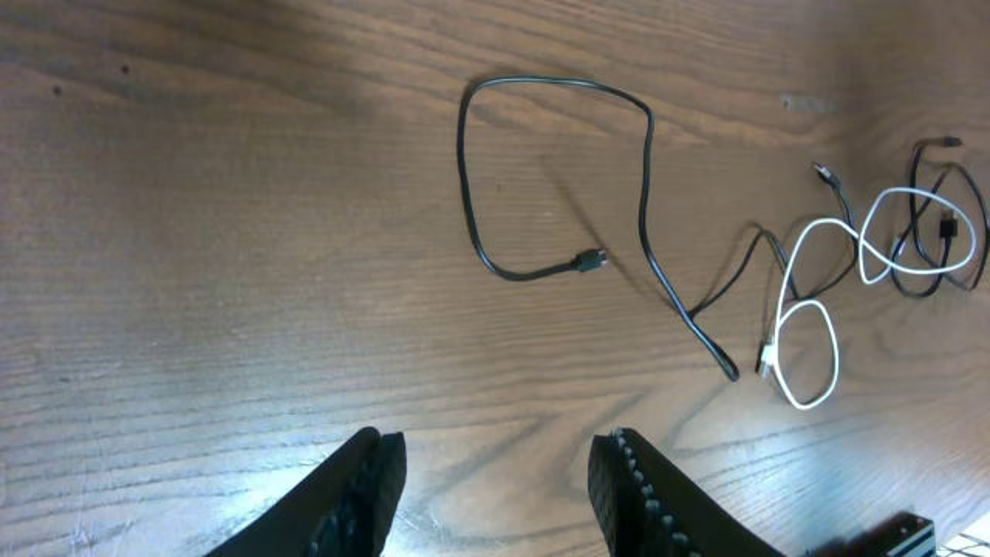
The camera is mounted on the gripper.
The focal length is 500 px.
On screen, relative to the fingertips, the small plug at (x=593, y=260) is higher.
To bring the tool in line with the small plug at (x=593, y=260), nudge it right.
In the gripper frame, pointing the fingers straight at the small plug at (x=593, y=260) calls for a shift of 0.062 m right and 0.063 m down.
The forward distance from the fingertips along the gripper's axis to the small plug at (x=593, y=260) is 0.234 m.
